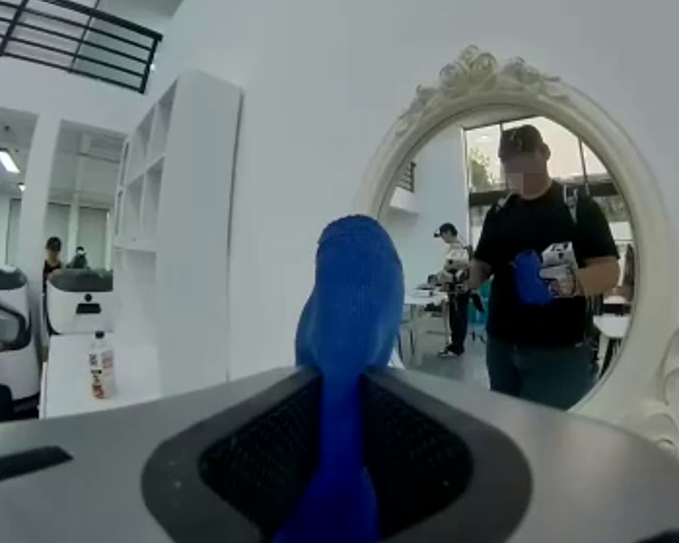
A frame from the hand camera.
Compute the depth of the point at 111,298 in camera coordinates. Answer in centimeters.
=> About 183.5 cm
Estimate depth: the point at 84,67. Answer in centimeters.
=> About 215.5 cm
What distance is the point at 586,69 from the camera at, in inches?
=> About 12.0 in
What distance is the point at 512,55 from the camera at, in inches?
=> About 13.8 in
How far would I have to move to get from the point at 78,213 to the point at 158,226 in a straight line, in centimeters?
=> About 407.2 cm
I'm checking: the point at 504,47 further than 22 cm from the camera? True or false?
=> True
